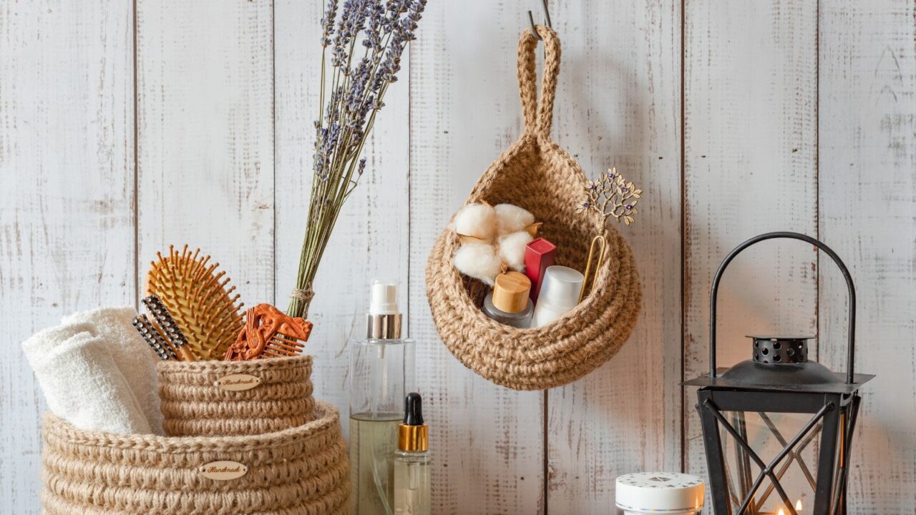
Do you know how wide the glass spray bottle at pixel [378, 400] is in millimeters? 42
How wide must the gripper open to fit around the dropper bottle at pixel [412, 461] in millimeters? 27
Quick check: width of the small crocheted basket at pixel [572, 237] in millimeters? 156
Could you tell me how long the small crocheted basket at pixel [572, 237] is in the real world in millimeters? 280
